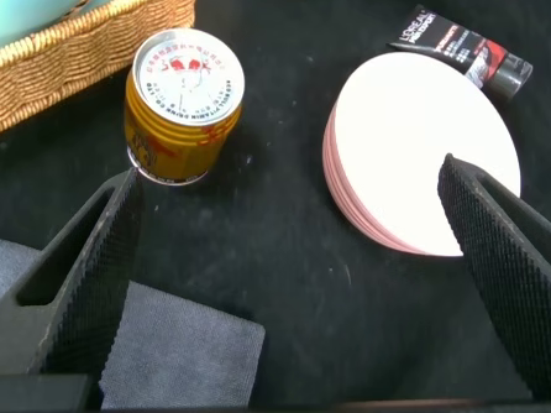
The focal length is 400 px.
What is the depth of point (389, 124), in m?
0.28
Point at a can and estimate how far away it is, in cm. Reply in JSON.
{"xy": [185, 79], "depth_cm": 20.3}
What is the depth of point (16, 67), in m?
0.22
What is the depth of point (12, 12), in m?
0.21
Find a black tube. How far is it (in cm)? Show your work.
Position in the image: (435, 37)
Opposite edges: (405, 25), (522, 85)
Size in the image = √((522 - 405)² + (85 - 25)²) = 131 px
True size ≈ 12.0 cm
Depth = focal length × true size / size in the image = 400 × 12.0 / 131 = 36.6 cm
